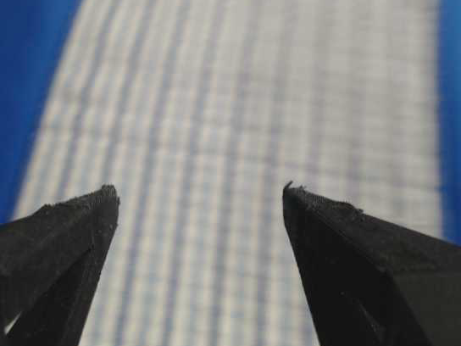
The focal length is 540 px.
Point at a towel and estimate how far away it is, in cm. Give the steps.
Location: (246, 106)
Edge pixels: (27, 170), (438, 170)
Apparent size = 438 − 27 = 411 px
Real size ≈ 26.3 cm
Depth = focal length × real size / apparent size = 540 × 26.3 / 411 = 34.6 cm
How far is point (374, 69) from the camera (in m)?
0.38
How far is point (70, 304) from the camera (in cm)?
13.3
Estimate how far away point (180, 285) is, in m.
0.31
